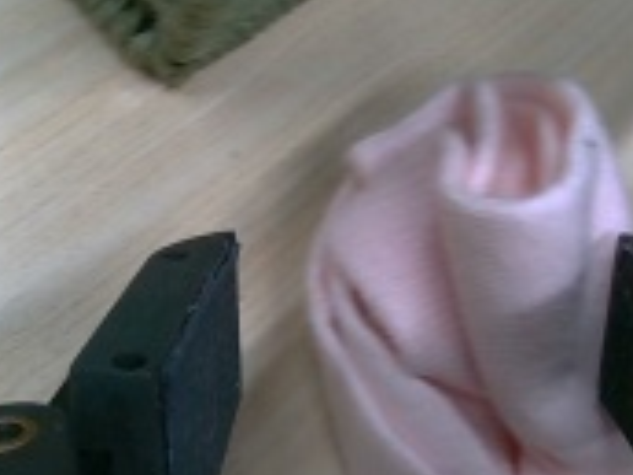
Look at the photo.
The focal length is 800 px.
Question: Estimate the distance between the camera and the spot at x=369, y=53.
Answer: 15.5 cm.

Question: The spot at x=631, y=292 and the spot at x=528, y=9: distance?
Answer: 9.3 cm.

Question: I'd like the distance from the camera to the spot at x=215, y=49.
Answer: 13.8 cm.

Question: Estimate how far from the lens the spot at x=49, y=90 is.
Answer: 13.2 cm.

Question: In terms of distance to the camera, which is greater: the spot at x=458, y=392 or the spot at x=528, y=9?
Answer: The spot at x=528, y=9.

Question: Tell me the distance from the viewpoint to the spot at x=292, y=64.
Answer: 14.8 cm.

